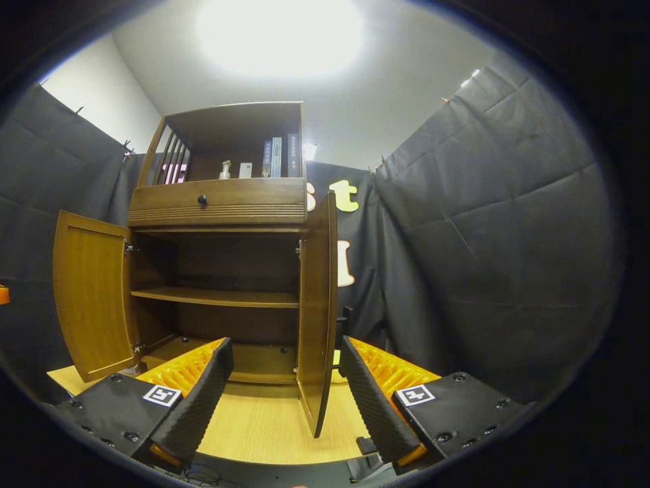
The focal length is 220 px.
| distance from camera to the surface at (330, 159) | 1.630 meters |
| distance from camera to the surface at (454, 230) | 0.762 meters |
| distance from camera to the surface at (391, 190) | 1.330 meters |
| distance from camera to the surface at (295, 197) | 0.531 meters |
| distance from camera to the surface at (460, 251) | 0.724 meters |
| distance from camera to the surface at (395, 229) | 1.290 meters |
